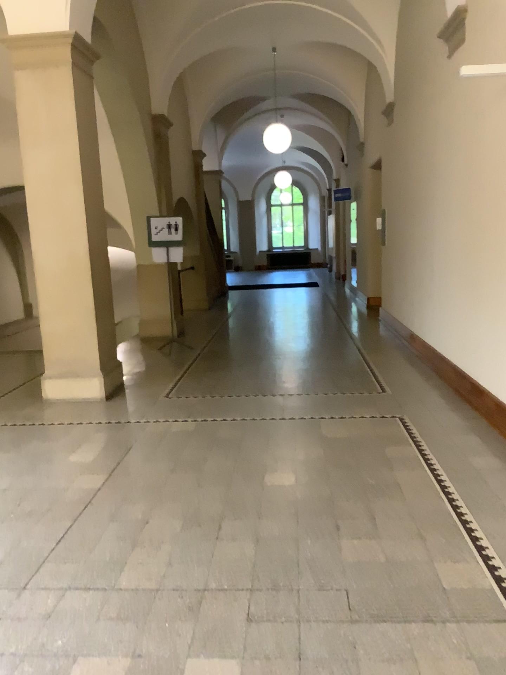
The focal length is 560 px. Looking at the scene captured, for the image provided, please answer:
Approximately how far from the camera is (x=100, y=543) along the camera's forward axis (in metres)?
2.79

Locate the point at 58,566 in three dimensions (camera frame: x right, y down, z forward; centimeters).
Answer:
(-89, 109, 259)

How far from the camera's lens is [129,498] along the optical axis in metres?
3.27

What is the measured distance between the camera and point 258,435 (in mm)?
4238

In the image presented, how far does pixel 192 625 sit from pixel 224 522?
2.61 feet

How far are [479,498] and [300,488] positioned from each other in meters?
0.98

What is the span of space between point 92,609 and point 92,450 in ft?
6.02

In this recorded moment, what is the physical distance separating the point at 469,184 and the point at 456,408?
184 cm

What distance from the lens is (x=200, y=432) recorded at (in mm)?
4363

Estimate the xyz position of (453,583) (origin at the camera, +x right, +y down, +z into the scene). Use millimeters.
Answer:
(847, 1062, 2373)

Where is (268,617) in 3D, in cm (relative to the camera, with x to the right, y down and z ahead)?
(7, 112, 220)

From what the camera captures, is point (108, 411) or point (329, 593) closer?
point (329, 593)

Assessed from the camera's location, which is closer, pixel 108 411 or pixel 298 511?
pixel 298 511

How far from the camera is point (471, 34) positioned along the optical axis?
438 centimetres

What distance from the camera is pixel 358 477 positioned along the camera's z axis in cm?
342

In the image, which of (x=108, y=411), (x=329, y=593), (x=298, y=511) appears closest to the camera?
(x=329, y=593)

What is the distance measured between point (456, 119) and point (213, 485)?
12.3ft

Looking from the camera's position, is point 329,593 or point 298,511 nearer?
point 329,593

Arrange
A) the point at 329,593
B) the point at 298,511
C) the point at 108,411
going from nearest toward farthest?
the point at 329,593, the point at 298,511, the point at 108,411

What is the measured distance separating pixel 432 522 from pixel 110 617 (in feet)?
5.31

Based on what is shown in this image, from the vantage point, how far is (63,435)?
440cm

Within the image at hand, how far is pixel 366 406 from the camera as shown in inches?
186

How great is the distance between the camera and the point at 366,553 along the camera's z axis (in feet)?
8.57
